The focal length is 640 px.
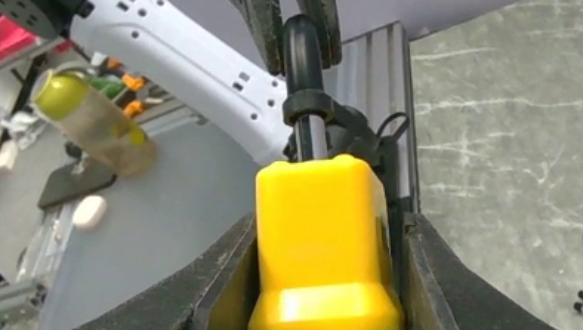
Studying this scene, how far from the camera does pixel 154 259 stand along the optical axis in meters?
0.79

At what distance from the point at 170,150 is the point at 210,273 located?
828 mm

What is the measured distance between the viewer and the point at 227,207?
77.8 centimetres

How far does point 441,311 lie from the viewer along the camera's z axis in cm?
8.5

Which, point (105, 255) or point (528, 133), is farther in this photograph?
point (105, 255)

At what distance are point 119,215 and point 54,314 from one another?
0.14m

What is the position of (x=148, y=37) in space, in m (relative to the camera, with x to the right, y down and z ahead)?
(-0.107, -0.097, 0.498)

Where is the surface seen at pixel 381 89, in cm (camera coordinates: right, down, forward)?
(10.7, -8.9, 75.1)

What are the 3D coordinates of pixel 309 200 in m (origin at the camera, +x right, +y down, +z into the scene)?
(0.004, 0.007, 0.127)

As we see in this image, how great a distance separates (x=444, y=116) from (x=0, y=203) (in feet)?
8.52

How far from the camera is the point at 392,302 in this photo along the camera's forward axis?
0.12 metres

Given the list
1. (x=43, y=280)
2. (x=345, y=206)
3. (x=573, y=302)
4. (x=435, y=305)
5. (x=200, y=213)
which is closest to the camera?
(x=435, y=305)

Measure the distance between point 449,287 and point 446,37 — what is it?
699 mm

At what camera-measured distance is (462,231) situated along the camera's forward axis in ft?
1.90

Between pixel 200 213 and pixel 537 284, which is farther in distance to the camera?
pixel 200 213

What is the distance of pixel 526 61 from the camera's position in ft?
2.16

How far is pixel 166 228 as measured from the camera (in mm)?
816

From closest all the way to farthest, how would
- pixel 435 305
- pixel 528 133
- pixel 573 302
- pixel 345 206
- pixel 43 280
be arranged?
pixel 435 305, pixel 345 206, pixel 573 302, pixel 528 133, pixel 43 280

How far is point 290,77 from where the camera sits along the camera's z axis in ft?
0.49

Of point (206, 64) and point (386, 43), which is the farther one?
point (386, 43)

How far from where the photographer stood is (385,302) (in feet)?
0.38

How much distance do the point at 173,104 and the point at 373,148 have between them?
499mm

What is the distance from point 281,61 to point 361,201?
0.158 ft
